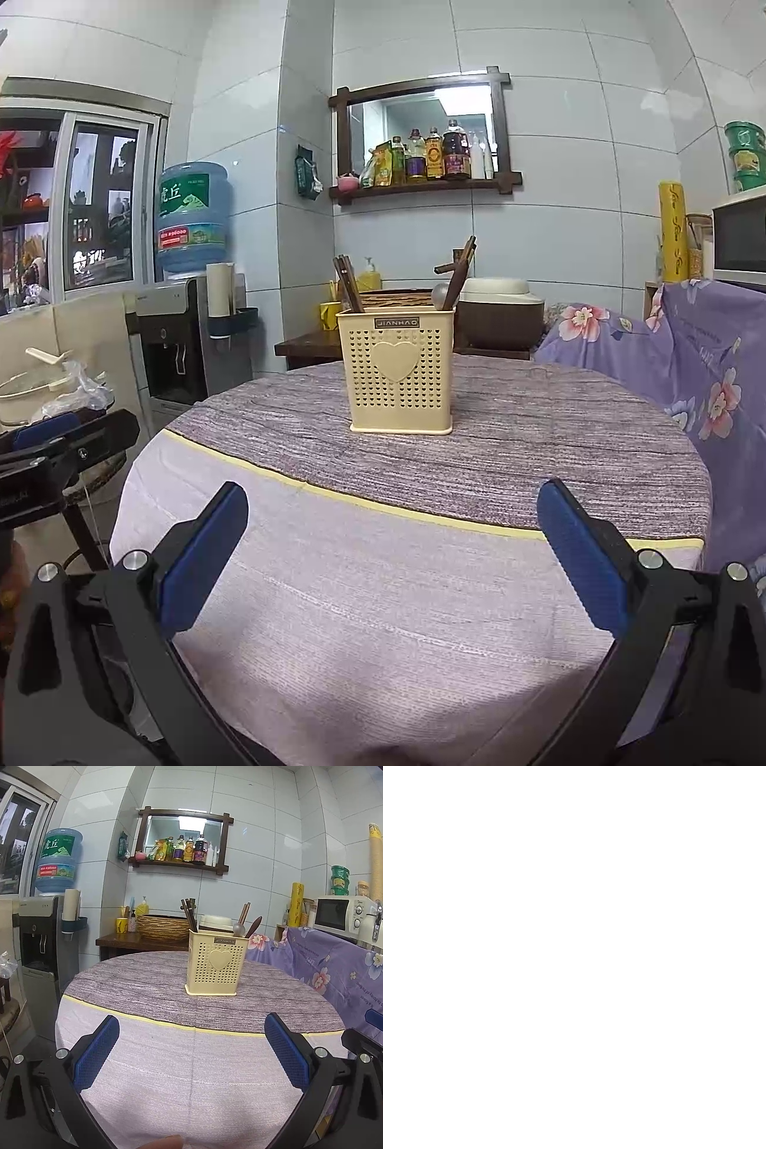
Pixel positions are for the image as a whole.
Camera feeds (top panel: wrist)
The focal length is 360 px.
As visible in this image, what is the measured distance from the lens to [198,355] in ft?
3.439

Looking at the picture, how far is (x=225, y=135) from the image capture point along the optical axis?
1075 mm

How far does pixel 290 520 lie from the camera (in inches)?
11.77

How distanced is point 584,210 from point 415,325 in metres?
1.153

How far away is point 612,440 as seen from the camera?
38.2cm

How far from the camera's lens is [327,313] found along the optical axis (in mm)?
1382

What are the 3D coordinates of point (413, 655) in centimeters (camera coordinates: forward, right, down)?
(16.4, 1.6, 15.6)

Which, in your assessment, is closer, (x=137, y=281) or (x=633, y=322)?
(x=633, y=322)

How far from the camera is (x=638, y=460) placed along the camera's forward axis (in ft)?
1.083

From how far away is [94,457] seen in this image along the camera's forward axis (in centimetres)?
11.9

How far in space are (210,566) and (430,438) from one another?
38.1 centimetres

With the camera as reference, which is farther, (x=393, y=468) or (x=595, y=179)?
(x=595, y=179)

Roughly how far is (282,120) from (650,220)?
4.673ft

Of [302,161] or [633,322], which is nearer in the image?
[633,322]

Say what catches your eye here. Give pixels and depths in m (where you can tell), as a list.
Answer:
- microwave (757, 239)
- floral purple cloth (757, 400)
- round table (391, 590): 0.219 m
- metal spoon (441, 293)
- water dispenser (179, 335)
- cream perforated utensil holder (398, 371): 0.438 m

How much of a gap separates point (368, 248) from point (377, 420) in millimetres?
1150

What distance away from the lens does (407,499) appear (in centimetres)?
32.4

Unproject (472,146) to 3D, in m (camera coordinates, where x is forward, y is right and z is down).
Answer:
(1.106, 0.327, -0.874)
